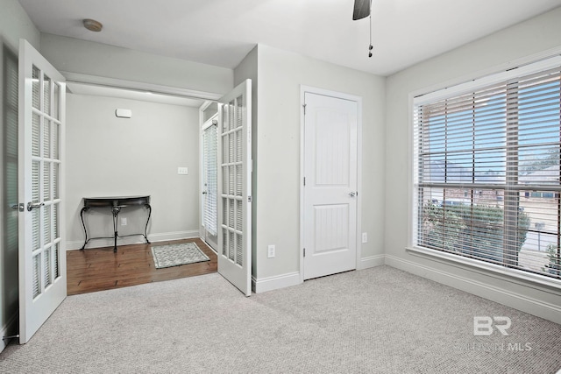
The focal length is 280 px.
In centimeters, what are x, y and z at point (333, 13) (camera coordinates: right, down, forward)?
(42, -138, 220)

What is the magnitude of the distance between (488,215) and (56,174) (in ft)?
12.7

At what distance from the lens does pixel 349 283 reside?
2.97 m

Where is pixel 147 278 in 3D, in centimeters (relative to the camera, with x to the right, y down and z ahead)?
(-149, 104, 312)

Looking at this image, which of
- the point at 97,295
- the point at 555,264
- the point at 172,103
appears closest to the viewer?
the point at 555,264

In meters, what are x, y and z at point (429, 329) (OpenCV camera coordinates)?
(1.09, 1.05, 2.04)

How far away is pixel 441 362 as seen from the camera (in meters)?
1.67

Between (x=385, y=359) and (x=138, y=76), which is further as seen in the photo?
(x=138, y=76)

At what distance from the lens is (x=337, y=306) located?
240 centimetres

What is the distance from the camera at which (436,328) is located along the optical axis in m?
2.05

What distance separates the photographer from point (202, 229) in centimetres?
496

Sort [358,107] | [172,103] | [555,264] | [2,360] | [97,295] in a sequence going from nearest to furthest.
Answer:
[2,360], [555,264], [97,295], [358,107], [172,103]

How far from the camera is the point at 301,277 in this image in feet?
9.74

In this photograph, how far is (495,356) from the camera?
173 centimetres

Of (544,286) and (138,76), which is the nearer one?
(544,286)

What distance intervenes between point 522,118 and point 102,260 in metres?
4.98

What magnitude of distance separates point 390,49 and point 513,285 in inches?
96.6

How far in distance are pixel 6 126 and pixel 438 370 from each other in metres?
3.19

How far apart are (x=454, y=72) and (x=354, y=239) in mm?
2079

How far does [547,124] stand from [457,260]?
1410 millimetres

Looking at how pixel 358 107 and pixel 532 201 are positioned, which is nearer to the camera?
pixel 532 201

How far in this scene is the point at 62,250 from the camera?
2402mm

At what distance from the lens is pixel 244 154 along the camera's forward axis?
103 inches
